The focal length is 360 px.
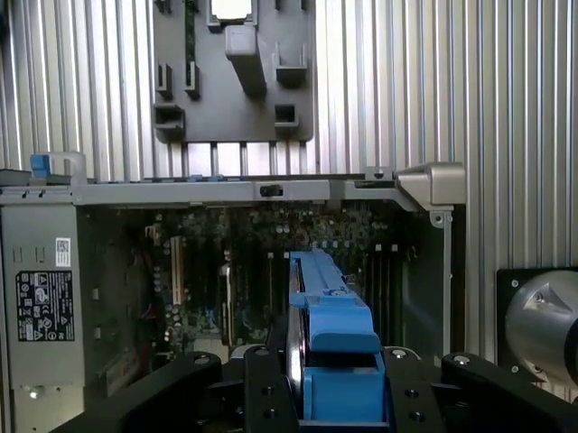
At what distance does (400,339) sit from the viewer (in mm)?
468

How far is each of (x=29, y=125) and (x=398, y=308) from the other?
548 mm

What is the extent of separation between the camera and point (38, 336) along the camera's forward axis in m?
0.317

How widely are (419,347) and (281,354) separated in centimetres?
35.7

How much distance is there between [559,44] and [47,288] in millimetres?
674

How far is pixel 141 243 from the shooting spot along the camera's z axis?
43.9 centimetres

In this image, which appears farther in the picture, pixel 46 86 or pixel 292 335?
pixel 46 86

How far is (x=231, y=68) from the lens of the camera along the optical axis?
1.539ft

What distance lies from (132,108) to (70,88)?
0.087 meters

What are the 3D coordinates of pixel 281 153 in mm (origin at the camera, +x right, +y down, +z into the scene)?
(-10, -90, 479)

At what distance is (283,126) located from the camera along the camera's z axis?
0.436m

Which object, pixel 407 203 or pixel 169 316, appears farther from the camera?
pixel 169 316

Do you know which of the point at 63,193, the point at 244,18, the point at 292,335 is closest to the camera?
the point at 292,335

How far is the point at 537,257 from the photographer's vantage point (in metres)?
0.492

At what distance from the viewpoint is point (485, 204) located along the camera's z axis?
0.487m

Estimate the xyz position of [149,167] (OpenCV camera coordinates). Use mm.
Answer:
(-186, -73, 477)

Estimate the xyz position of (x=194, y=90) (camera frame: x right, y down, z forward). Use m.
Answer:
(-0.119, -0.165, 0.450)

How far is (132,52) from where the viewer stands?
0.475m

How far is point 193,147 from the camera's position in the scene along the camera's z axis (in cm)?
47.9

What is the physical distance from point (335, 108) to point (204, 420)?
17.25 inches

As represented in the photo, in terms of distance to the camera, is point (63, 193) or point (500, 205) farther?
point (500, 205)

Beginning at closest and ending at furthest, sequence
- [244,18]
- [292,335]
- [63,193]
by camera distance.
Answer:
1. [292,335]
2. [63,193]
3. [244,18]

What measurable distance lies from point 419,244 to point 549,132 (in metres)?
0.269
